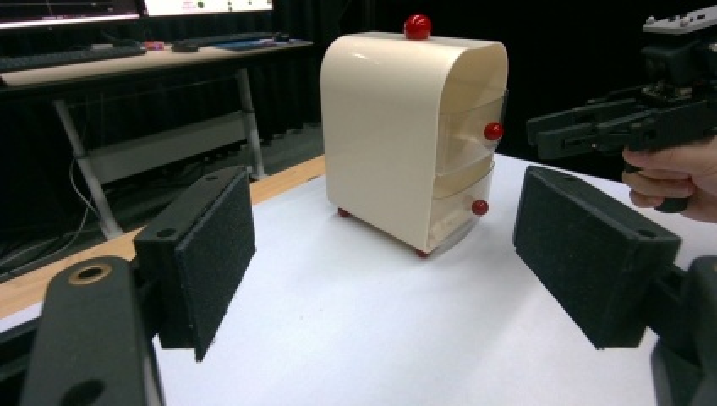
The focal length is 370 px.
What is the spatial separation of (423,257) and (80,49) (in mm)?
1556

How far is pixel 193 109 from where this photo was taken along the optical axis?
2.051 metres

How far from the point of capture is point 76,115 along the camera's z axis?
1.658 metres

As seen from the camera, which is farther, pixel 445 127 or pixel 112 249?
pixel 112 249

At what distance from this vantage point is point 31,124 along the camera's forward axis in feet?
5.013

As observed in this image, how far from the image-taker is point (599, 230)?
0.078 meters

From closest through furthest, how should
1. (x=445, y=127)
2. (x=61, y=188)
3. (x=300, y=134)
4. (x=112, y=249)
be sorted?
(x=445, y=127) → (x=112, y=249) → (x=61, y=188) → (x=300, y=134)

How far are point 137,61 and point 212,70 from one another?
237 millimetres

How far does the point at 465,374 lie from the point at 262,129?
7.641 feet

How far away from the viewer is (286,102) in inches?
97.69

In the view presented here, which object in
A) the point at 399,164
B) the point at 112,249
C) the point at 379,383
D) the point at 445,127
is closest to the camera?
the point at 379,383

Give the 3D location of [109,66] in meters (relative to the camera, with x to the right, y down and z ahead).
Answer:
(-0.758, -0.415, 1.109)

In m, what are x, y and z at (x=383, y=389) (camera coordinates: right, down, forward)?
(0.018, 0.137, 0.268)

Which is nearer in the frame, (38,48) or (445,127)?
(445,127)

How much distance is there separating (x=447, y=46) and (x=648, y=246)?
0.947ft

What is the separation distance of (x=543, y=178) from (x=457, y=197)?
280 millimetres

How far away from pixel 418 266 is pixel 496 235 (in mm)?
112

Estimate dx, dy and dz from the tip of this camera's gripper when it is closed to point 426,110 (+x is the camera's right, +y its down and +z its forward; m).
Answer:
(0.049, -0.081, 0.203)

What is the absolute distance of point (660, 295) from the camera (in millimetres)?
70

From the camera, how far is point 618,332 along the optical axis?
7.8cm

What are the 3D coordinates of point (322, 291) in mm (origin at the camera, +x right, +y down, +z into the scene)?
(-35, 86, 359)

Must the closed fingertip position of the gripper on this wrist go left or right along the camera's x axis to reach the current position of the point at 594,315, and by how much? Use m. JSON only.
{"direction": "right", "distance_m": 0.043}

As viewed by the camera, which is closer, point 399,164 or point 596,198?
point 596,198

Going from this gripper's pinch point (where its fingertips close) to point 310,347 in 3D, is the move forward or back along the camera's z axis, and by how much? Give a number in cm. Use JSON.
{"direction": "forward", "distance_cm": 19.1}

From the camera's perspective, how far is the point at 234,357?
29.5cm

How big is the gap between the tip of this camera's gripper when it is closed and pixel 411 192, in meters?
0.255

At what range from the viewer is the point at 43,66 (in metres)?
1.097
